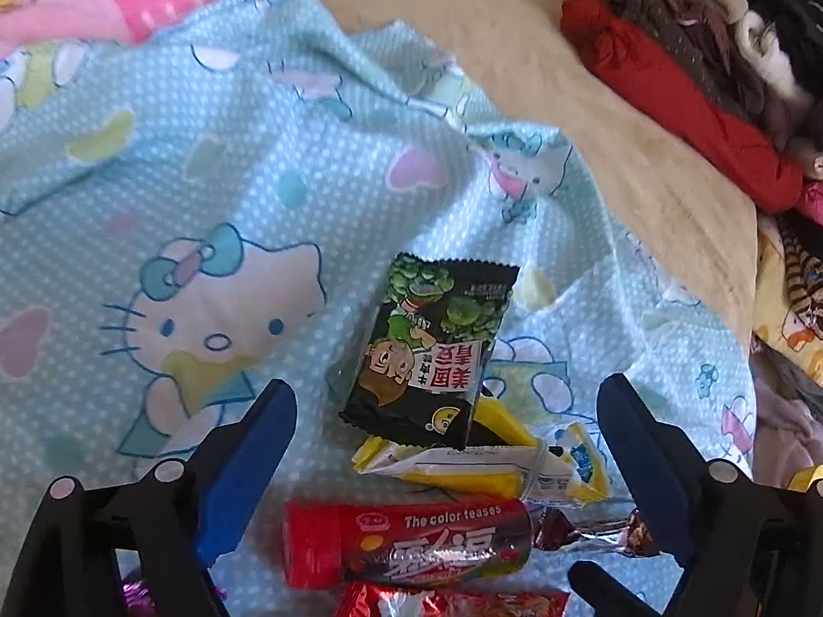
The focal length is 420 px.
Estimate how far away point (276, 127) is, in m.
0.18
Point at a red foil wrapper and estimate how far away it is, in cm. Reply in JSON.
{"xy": [441, 615], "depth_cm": 11.7}
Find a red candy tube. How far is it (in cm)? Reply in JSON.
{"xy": [404, 543], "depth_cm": 12.2}
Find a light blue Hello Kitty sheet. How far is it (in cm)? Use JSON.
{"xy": [98, 224], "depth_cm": 14.6}
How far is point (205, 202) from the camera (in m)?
0.17
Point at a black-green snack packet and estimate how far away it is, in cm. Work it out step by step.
Location: (432, 344)
Endpoints: (372, 330), (487, 363)
Apparent size = √((487 − 372)² + (363 − 330)²) = 120 px
Real size ≈ 4.4 cm
Depth = focal length × real size ÷ apparent size = 420 × 4.4 ÷ 120 = 15.4 cm
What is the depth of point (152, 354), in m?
0.14
